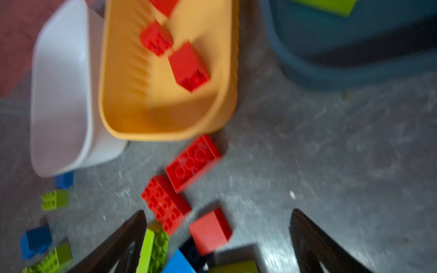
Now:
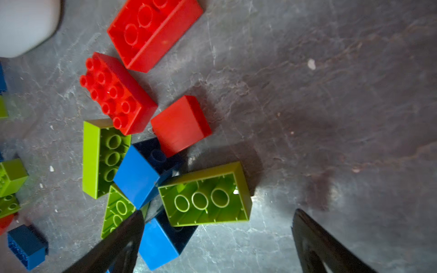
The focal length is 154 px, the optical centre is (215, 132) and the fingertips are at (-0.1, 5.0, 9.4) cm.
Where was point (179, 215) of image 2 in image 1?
out of view
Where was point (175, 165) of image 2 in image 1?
[206, 261]
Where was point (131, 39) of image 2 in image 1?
[180, 174]
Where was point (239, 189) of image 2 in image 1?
out of view
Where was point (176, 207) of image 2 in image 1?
out of view
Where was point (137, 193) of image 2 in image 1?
out of view
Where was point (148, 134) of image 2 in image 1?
[184, 231]
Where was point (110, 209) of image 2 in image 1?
out of view
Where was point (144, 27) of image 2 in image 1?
[189, 169]
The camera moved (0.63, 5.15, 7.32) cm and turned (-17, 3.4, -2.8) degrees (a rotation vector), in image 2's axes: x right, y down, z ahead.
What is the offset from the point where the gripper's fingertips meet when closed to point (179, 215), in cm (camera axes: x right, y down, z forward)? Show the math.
Same point in image 1: out of view, so can't triangulate
Depth ≈ 12.2 cm
Right of the camera ≈ -2.9 cm
Down from the camera ≈ 6.2 cm
Offset = (right, down, depth) − fingertips = (-2.9, 6.2, 12.2) − (-0.1, 5.0, 9.4) = (-2.8, 1.2, 2.8) cm
Would the fingertips close on that exact spot? no
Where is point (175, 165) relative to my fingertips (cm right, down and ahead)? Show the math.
Same point in image 1: (206, 261)
Lens distortion: small, but non-square pixels can throw off triangulation
Depth ≈ 12.5 cm
Right of the camera ≈ -3.3 cm
Down from the camera ≈ 2.5 cm
Offset = (right, down, depth) − fingertips = (-3.3, 2.5, 12.5) − (-0.1, 5.0, 9.4) = (-3.2, -2.5, 3.1) cm
Would the fingertips close on that exact spot? no
